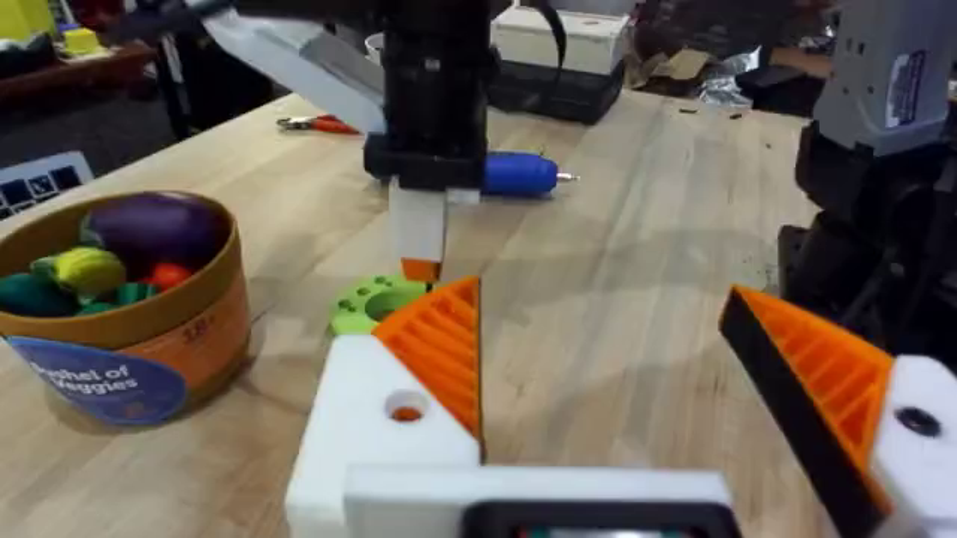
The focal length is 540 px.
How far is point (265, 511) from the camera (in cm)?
29.6
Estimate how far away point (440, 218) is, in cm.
31.9
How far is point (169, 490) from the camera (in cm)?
30.4
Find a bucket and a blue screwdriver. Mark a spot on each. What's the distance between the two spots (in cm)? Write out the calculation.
Bucket: at (165, 359), depth ≈ 30.8 cm
Blue screwdriver: at (515, 174), depth ≈ 57.2 cm
Difference across the image ≈ 26.7 cm
Depth difference = 57.2 - 30.8 = 26.4 cm
Distance = √(difference across the image² + depth difference²) = √(26.7² + 26.4²) = 37.5 cm
